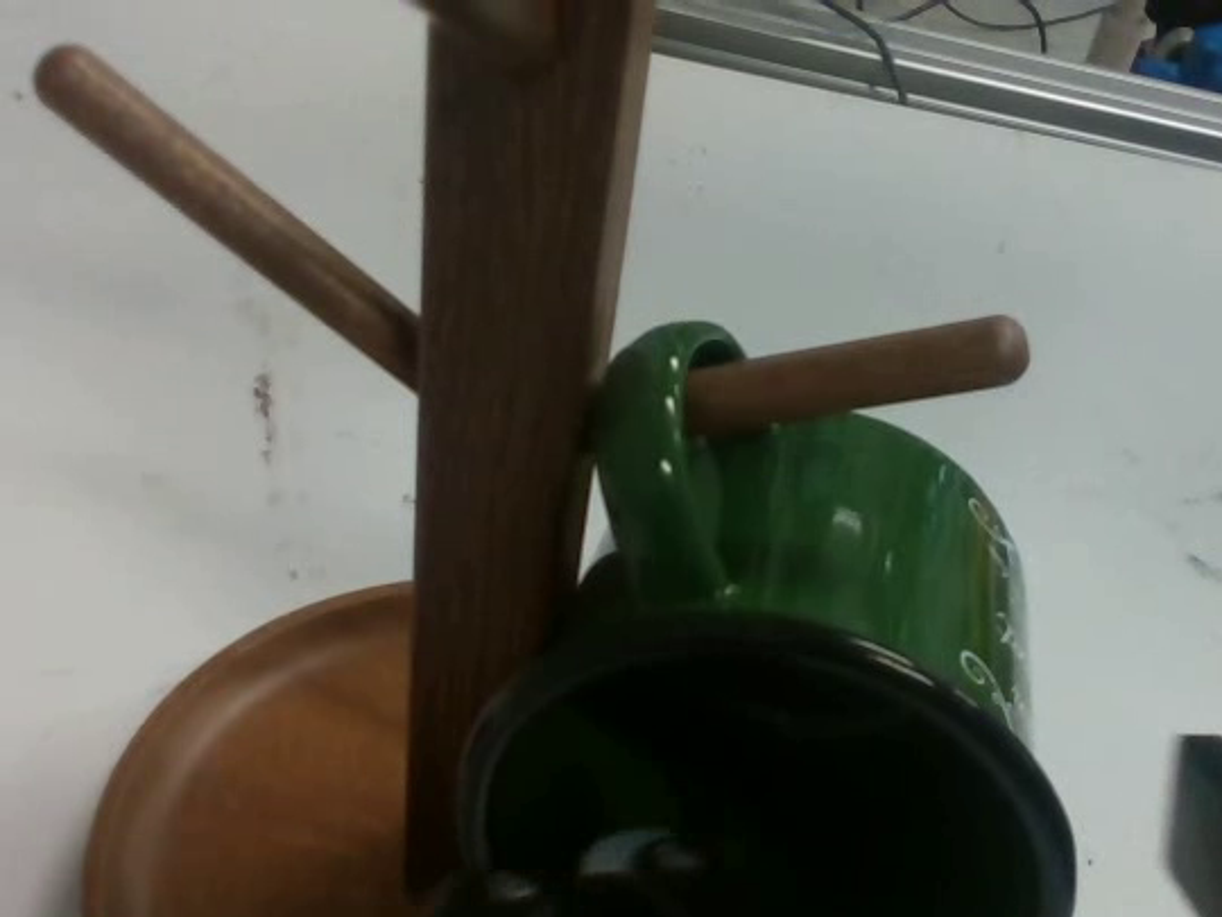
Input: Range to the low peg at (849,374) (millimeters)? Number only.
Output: 183
